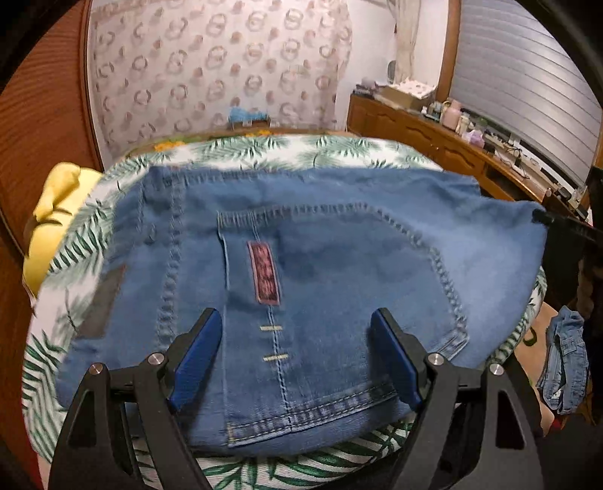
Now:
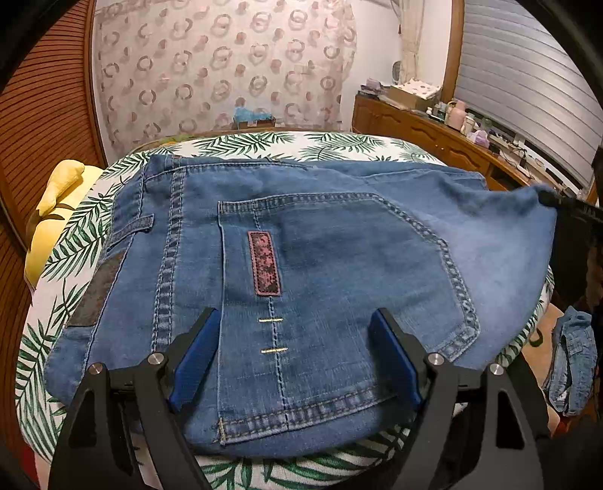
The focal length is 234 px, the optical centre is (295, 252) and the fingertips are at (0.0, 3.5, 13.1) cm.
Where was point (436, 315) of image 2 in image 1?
[429, 322]
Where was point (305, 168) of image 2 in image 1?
[302, 178]
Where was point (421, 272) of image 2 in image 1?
[414, 280]
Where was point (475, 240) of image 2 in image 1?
[466, 247]
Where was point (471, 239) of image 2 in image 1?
[462, 246]
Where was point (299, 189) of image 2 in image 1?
[296, 200]
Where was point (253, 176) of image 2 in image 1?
[251, 187]
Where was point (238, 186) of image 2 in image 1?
[237, 197]
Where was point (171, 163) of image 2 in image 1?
[170, 173]
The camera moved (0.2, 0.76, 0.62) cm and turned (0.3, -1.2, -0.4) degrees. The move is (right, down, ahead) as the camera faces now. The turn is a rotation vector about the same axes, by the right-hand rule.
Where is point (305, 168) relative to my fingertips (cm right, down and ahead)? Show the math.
Match in image 1: (302, 178)
Lens distortion: small
Without the rotation = (302, 178) rotated by (-0.3, 1.2, 0.4) degrees = (307, 179)
Disparity in y = 179 - 168 = 11 px
Pixels from centre = 179 - 252 = -73 px
Depth = (focal length * move down - pixels from centre * move ahead) / disparity = (234 * 0.76 - (-73) * 0.62) / 11 = (177.84 - (-45.26)) / 11 = 223.1 / 11 = 20.3 cm
Right of the camera ~ 0.9 cm
Down from the camera ~ -7.7 cm
From the fingertips = (right, down, depth) - fingertips = (0.9, -7.7, 20.3) - (0.0, 3.5, 13.1) = (0.9, -11.2, 7.2) cm
Between the fingers? no
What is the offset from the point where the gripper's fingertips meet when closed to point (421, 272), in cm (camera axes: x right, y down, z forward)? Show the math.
Match in image 1: (414, 280)
Lens distortion: too large to triangulate
Estimated depth ~ 14.1 cm
Right of the camera ~ 8.5 cm
Down from the camera ~ 1.3 cm
From the fingertips = (right, down, depth) - fingertips = (8.5, 1.3, 14.1) - (0.0, 3.5, 13.1) = (8.5, -2.2, 1.0) cm
Between the fingers? no
